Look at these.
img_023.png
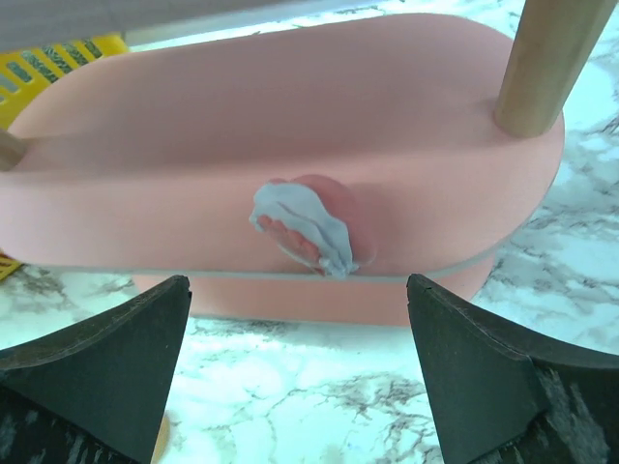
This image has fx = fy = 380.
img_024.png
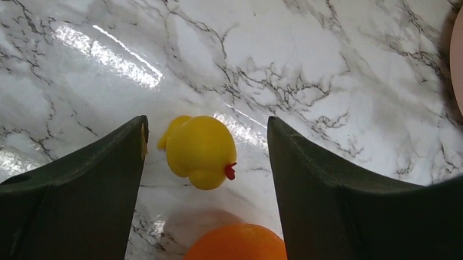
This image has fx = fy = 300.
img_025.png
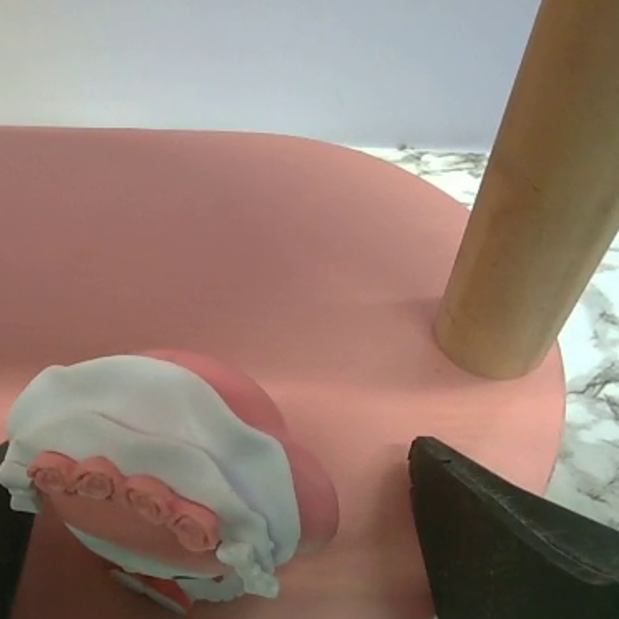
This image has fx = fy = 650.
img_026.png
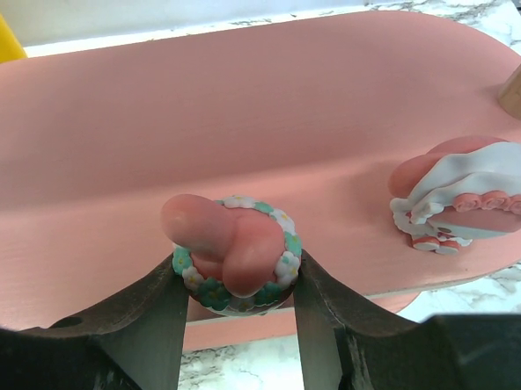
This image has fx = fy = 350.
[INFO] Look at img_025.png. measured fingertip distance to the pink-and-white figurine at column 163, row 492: 5.6 cm
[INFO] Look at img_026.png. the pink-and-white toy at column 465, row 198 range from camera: 11.2 cm
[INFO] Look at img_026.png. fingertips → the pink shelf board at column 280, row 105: 9.5 cm
